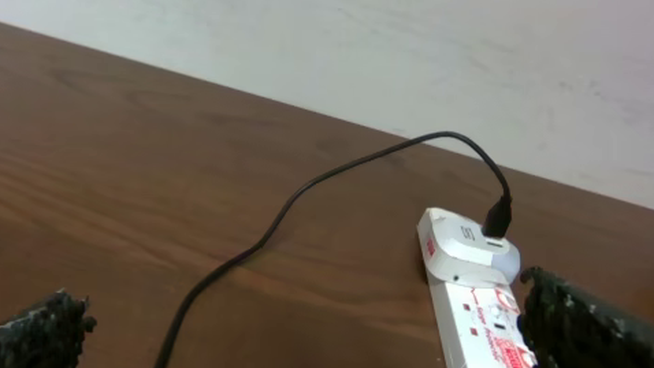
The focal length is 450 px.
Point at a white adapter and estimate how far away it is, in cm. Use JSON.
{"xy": [472, 261], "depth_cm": 32.9}
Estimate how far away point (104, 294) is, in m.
0.279
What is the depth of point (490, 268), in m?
0.325
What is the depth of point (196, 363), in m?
0.255
